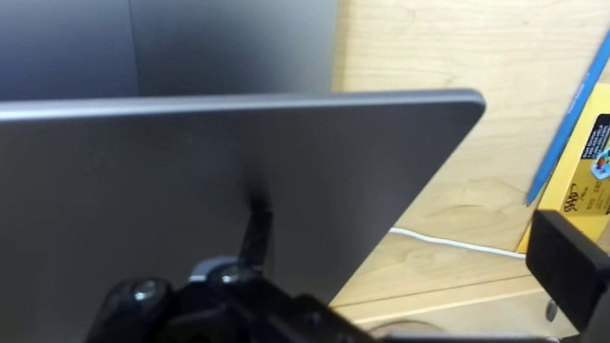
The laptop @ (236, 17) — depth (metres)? Approx. 0.232 metres
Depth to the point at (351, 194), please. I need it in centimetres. Approx. 16.0 centimetres
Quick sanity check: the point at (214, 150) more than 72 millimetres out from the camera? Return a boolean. True
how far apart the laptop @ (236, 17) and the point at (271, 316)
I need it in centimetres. Approx. 17.5 centimetres
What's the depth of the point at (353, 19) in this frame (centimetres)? Approx. 26.1 centimetres
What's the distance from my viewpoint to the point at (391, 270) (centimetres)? Approx. 35.4 centimetres
